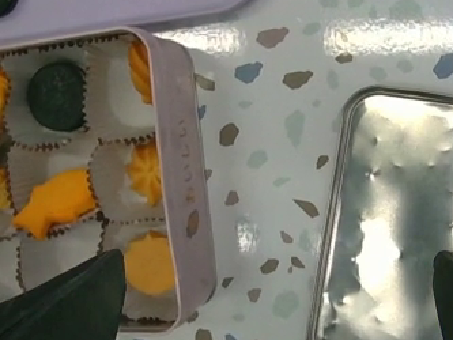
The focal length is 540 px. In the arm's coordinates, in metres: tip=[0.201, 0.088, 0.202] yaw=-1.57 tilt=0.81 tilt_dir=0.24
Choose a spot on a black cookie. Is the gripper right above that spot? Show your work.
Black cookie: at (56, 89)
Where the gripper would land: (356, 199)
Gap right in the picture ≈ -0.196 m
Gap up in the picture ≈ 0.072 m
Picture right, in the arm's axes = (cos(yaw), sin(yaw)) = (cos(-1.57), sin(-1.57)) = (0.001, -1.000)
Picture up, in the arm's axes = (-sin(yaw), cos(yaw)) = (1.000, 0.001)
Move = gap right · picture right + gap up · picture up = -0.196 · (0.001, -1.000) + 0.072 · (1.000, 0.001) = (0.072, 0.196) m
New position = tip + move = (0.201, 0.088) + (0.072, 0.196) = (0.273, 0.284) m
Length of the move = √(0.072² + 0.196²) = 0.209 m
Lined up (within 0.02 m)? 0.209 ≥ 0.02, so no
